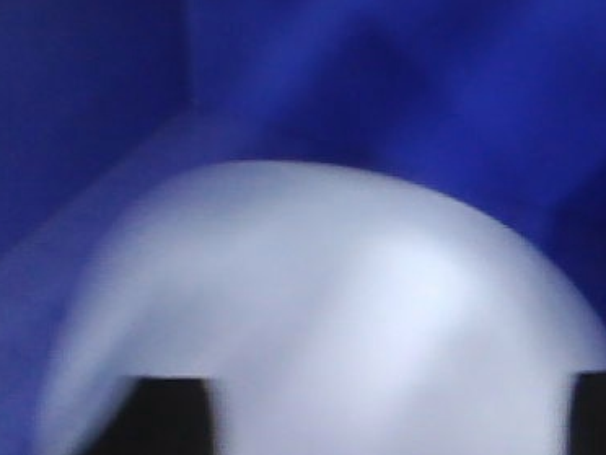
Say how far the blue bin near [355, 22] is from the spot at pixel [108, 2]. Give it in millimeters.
Roughly 129 millimetres.
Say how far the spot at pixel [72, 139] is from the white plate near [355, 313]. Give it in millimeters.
Roughly 191 millimetres.
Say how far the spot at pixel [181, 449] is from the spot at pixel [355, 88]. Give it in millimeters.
Roughly 379 millimetres.
